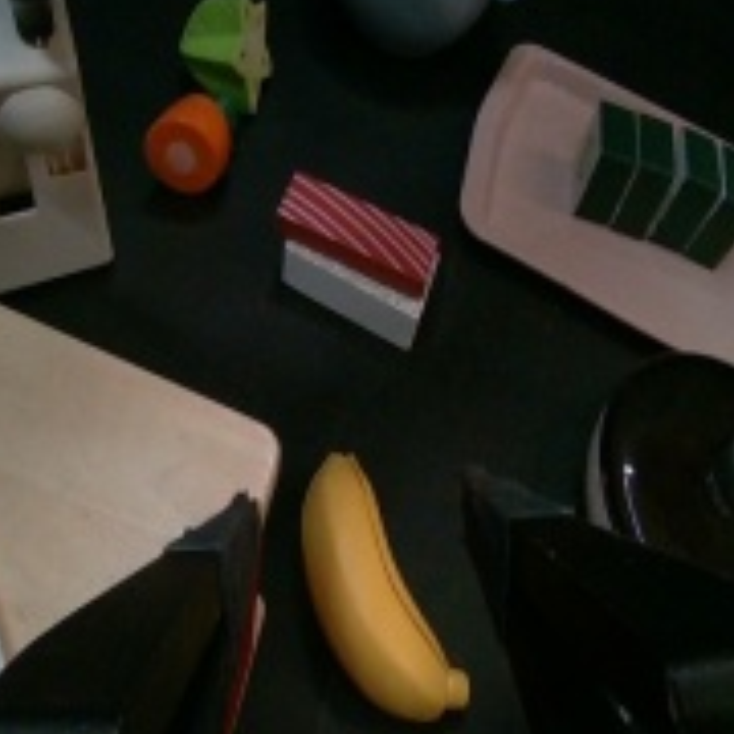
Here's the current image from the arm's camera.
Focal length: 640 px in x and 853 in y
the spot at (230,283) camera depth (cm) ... 32.6
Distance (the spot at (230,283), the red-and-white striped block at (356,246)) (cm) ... 6.9
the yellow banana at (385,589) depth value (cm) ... 23.7
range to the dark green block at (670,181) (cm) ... 36.3
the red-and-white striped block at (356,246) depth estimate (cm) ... 30.4
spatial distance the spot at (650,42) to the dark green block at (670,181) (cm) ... 16.9
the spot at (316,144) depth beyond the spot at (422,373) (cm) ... 5.8
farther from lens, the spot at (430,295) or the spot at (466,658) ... spot at (430,295)
